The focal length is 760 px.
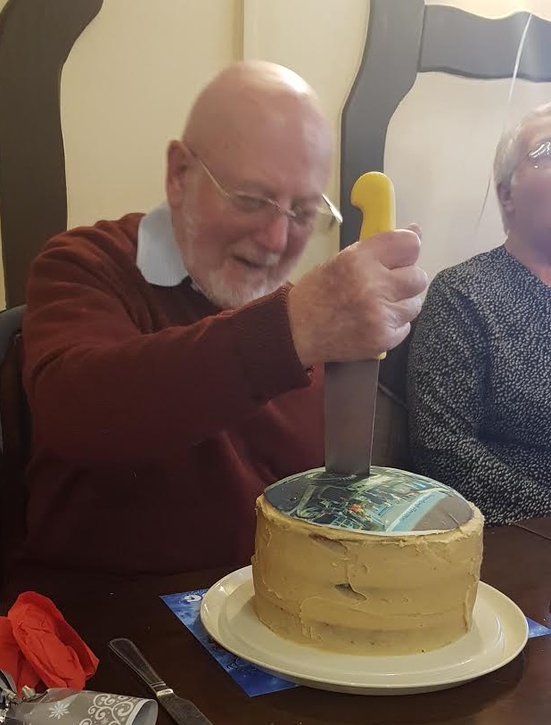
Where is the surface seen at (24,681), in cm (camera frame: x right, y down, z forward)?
(-21, 27, 64)

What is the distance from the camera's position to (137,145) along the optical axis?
157cm

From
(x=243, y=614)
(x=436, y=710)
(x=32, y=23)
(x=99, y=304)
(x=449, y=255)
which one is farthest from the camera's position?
(x=449, y=255)

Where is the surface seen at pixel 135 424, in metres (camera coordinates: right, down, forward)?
(-0.15, 0.07, 0.79)

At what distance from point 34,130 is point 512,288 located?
103 centimetres

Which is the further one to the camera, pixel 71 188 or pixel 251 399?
pixel 71 188

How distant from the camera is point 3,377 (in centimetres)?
122

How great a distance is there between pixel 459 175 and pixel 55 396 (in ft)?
4.66

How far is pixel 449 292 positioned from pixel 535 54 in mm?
813

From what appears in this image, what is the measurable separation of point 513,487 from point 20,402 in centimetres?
93

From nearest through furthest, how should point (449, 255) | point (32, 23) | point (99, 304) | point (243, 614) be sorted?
point (243, 614) < point (99, 304) < point (32, 23) < point (449, 255)

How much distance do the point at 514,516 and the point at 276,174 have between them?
836mm

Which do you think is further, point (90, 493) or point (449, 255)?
point (449, 255)

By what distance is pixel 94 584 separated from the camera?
3.47 feet

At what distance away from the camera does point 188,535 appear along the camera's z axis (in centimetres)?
108

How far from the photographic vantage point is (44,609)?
70cm

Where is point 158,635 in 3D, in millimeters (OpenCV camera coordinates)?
(-112, 260, 723)

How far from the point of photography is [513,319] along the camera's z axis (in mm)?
1579

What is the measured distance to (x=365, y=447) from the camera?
0.78 metres

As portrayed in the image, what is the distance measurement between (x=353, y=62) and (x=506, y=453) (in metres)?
0.94

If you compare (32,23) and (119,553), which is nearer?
(119,553)

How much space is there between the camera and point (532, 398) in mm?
1549

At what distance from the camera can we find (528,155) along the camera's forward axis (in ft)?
5.41
